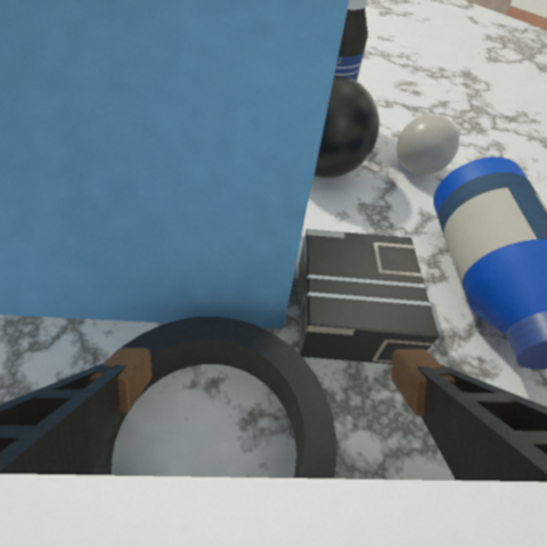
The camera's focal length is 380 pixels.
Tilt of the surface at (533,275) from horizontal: 40°
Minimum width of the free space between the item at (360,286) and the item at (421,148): 9 centimetres
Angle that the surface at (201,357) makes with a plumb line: 0°
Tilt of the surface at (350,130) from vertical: 27°
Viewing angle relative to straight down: 40°
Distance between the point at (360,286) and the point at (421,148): 14 centimetres
